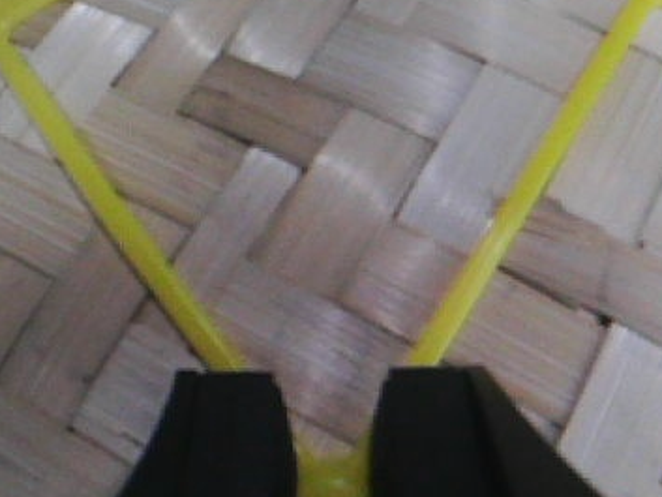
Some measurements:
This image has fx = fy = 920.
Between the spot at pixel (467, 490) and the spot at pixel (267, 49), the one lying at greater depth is the spot at pixel (267, 49).
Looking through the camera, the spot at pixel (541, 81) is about 0.153 metres away.
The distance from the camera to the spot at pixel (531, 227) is 0.147 metres.
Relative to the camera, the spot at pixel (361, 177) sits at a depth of 0.148 metres.
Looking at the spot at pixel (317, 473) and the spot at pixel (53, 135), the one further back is the spot at pixel (53, 135).
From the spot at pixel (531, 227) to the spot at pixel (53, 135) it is 0.079 metres.
